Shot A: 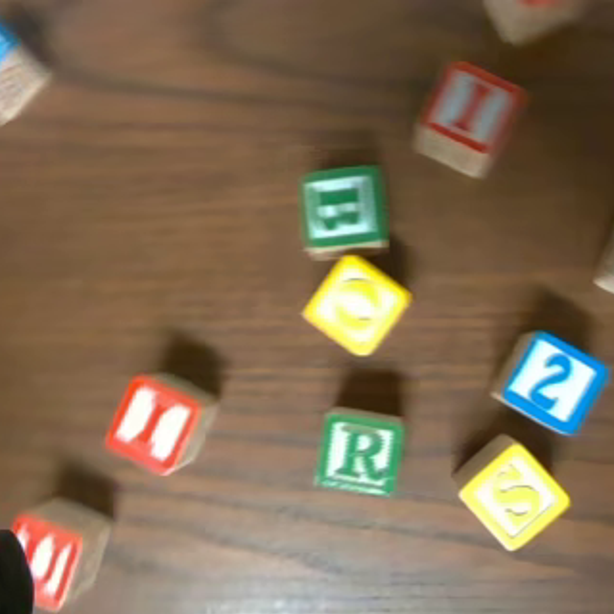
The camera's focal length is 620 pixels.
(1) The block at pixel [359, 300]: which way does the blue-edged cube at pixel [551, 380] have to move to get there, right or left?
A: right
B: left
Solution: B
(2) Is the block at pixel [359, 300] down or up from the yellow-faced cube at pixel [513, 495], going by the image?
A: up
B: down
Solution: A
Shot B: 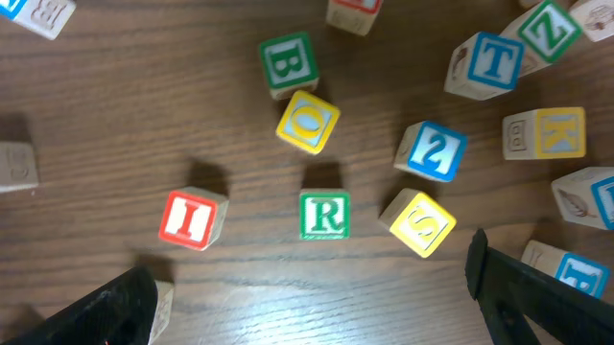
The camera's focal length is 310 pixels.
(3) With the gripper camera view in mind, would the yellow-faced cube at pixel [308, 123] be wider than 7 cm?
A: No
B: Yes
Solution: A
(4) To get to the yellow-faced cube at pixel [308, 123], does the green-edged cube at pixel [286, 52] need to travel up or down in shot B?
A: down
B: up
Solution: A
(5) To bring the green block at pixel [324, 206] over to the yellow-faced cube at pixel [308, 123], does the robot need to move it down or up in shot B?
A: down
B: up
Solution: B
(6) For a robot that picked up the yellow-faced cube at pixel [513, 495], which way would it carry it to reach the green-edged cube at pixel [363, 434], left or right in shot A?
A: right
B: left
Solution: B
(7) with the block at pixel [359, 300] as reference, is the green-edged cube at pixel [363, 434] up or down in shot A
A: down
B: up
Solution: A
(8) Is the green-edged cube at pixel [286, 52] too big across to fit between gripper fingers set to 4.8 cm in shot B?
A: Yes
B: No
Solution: B
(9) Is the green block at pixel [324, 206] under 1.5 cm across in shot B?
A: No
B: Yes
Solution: A
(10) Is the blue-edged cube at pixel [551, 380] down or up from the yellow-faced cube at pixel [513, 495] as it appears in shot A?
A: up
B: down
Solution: A
